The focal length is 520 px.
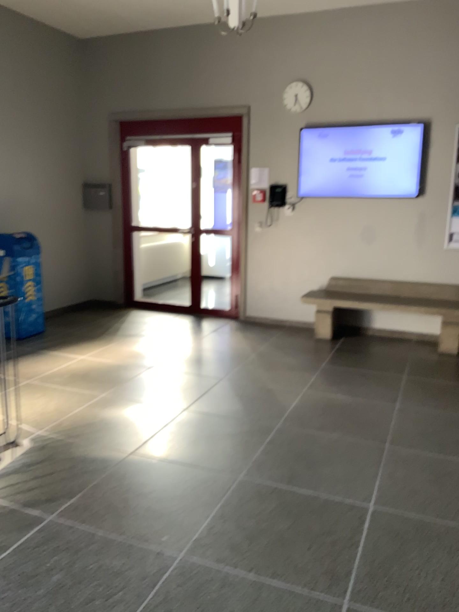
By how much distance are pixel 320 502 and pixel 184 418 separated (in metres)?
1.23

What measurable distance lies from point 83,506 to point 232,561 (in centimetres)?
81

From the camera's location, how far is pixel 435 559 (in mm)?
2172

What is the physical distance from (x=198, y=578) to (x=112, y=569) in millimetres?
355

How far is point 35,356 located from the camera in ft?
15.3

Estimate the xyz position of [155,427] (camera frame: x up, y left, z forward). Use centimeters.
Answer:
(-80, 49, 335)

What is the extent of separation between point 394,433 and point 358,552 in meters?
1.27

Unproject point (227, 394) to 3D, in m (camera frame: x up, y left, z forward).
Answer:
(-0.69, 0.03, 3.93)

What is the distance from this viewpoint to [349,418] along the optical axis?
3545 millimetres

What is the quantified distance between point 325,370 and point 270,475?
6.10ft

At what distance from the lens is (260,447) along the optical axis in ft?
10.2

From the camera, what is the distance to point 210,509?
98.2 inches

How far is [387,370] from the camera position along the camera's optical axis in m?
4.55

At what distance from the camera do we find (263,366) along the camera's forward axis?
4602 millimetres

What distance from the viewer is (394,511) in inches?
98.0

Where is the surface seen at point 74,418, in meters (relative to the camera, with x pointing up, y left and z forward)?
(-0.77, 1.05, 3.47)

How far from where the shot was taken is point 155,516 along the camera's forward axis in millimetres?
2436
